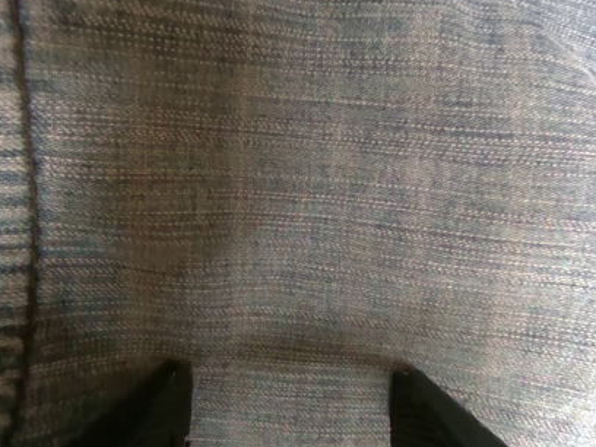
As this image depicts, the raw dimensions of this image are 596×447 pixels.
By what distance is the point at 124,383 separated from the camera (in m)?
0.09

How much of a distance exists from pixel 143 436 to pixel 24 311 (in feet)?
0.12

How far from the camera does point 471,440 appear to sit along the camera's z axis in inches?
2.52

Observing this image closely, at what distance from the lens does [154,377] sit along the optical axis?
83 millimetres

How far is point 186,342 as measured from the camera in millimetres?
95

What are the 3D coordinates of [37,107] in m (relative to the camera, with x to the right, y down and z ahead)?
(-0.044, -0.020, 0.080)

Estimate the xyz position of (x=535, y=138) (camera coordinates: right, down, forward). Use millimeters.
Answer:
(51, -18, 102)

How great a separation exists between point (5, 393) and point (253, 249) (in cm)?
5.2

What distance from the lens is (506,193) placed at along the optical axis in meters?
0.10

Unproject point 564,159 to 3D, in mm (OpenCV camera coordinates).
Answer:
(59, -14, 104)

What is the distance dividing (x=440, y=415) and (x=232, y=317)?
0.04m

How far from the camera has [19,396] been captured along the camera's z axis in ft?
0.28

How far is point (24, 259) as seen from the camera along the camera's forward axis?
0.273 feet

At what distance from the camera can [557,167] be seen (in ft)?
0.34

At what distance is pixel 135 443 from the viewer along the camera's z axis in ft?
0.21

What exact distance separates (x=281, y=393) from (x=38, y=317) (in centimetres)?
5.0
